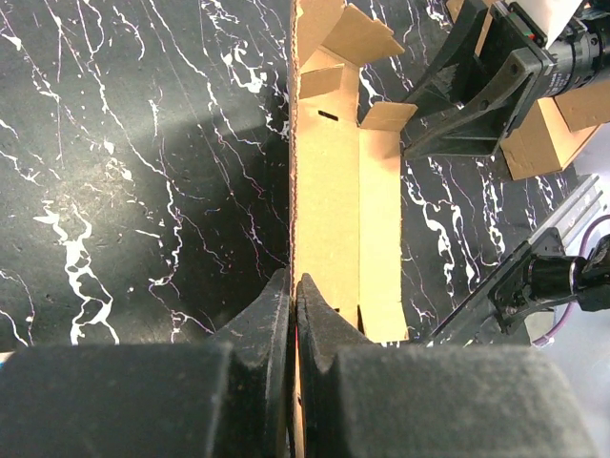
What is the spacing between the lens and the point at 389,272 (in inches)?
14.41

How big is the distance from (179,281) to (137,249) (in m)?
0.04

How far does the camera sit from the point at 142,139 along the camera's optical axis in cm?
27.4

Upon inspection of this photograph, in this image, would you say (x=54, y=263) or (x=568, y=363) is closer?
(x=54, y=263)

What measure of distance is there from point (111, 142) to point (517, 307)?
20.46 inches

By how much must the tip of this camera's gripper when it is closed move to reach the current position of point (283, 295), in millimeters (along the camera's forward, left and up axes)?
(-37, 3, 0)

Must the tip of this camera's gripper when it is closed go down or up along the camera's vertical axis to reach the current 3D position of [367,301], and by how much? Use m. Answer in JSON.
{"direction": "down", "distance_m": 0.046}

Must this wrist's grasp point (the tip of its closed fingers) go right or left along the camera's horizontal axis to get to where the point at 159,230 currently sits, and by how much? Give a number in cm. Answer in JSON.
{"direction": "left", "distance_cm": 10.1}

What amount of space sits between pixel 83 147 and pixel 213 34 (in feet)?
0.47

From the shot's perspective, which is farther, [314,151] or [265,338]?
[314,151]

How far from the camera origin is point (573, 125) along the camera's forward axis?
493mm

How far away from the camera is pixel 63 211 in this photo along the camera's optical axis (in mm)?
245

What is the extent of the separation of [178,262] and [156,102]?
4.81 inches

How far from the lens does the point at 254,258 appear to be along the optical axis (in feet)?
1.03

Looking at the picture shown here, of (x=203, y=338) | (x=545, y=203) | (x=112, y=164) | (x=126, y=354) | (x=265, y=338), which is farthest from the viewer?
(x=545, y=203)

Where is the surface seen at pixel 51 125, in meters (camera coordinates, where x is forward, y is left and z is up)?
(0.245, 0.163, 0.070)

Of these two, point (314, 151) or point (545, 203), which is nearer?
point (314, 151)

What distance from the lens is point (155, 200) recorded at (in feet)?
0.91

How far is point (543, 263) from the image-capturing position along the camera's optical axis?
1.654 feet

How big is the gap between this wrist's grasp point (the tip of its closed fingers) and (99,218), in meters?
0.17

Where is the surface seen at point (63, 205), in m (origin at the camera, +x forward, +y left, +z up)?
(0.245, 0.156, 0.017)

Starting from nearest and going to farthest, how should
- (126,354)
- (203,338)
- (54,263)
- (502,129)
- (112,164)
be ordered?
(126,354), (54,263), (112,164), (203,338), (502,129)

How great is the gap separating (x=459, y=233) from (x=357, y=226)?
18.5cm

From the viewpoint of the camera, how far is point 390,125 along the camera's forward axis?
1.200 ft

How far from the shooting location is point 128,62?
27.2 cm

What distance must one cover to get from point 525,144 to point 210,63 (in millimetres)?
425

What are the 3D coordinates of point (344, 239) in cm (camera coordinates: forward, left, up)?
(33.5, -4.2, -0.8)
